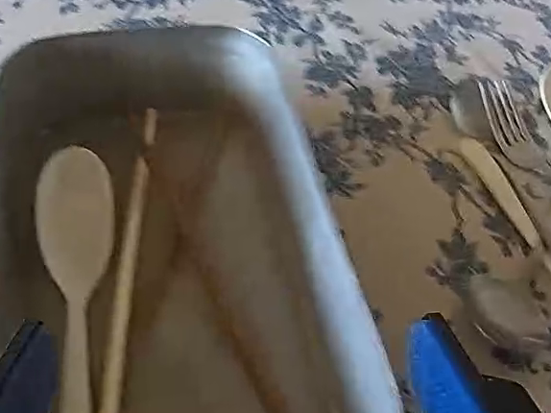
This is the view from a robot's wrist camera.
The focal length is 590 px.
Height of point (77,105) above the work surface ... 17 mm
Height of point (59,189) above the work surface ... 22 mm
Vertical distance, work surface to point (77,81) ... 31 mm
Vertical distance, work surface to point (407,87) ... 0 mm
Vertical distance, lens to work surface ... 205 mm
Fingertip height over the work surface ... 86 mm
